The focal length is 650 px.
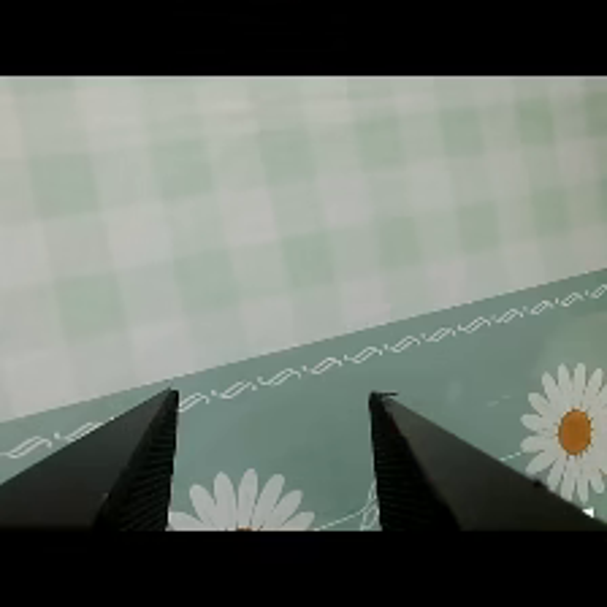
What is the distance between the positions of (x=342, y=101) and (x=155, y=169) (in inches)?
5.90

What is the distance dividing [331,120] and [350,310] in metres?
0.139

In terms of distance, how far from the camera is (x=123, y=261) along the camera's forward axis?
417mm

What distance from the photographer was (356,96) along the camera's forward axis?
481 millimetres

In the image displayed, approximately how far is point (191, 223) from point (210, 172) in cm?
3.8

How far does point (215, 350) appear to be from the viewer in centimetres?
43.8

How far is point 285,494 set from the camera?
45.3 cm

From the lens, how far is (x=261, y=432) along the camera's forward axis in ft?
1.470

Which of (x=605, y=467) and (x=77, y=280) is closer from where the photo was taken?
(x=77, y=280)

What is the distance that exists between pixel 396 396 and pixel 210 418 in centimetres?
14.4

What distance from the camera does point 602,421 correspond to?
56.2cm

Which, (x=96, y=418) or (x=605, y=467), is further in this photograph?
(x=605, y=467)

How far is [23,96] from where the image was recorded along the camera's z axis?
39.8 cm

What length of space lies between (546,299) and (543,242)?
0.156 ft

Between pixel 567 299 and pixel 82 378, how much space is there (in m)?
0.397

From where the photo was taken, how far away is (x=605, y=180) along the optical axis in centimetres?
56.7

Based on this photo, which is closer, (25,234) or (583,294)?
(25,234)

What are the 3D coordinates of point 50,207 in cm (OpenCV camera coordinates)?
(-14.4, -6.6, 40.2)

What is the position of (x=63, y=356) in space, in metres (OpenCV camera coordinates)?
(-0.135, 0.026, 0.402)

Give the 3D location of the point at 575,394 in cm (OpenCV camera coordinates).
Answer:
(24.8, 6.8, 55.2)

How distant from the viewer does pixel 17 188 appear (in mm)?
395
